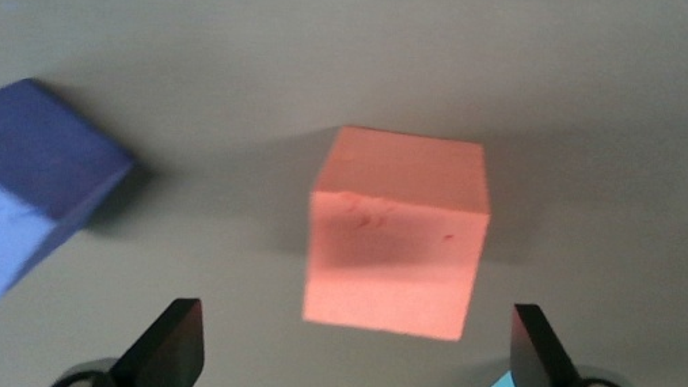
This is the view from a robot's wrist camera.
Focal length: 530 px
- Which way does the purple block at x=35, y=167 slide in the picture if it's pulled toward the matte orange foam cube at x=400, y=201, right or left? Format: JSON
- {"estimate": "right"}
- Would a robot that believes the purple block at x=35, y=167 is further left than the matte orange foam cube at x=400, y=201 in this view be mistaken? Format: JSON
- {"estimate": "no"}
